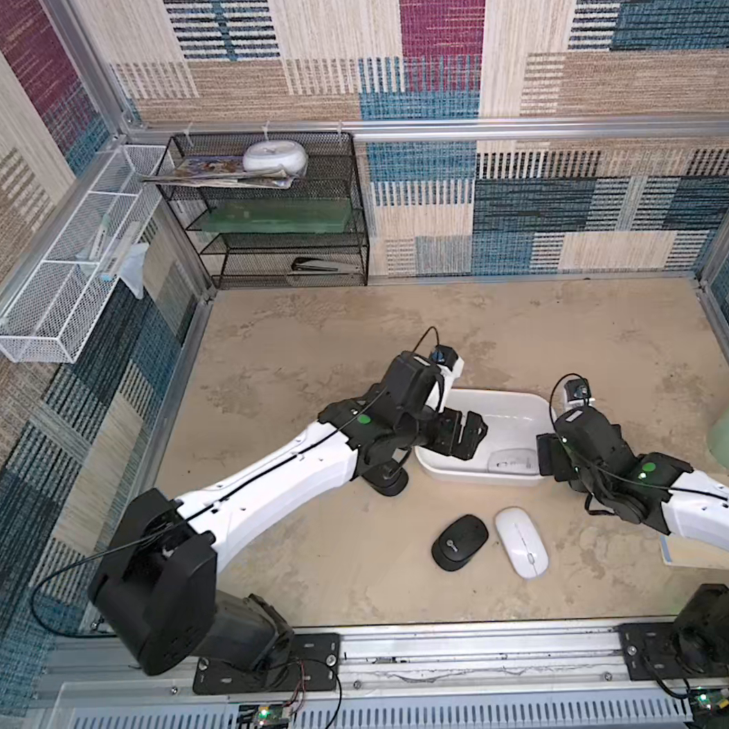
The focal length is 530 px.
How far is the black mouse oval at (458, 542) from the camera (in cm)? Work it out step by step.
Edge pixels: (437, 568), (478, 517)
True size ≈ 10.3 cm
Size in pixels = sqrt((478 - 437)^2 + (568 - 517)^2) = 65 px
Distance = focal length * true size / size in pixels = 530 * 10.3 / 65 = 84.0 cm
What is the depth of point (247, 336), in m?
1.14
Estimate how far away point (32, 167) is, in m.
0.75
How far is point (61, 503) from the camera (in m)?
0.79
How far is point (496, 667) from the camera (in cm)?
74.7
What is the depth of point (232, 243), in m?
1.17
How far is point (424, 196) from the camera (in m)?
1.10
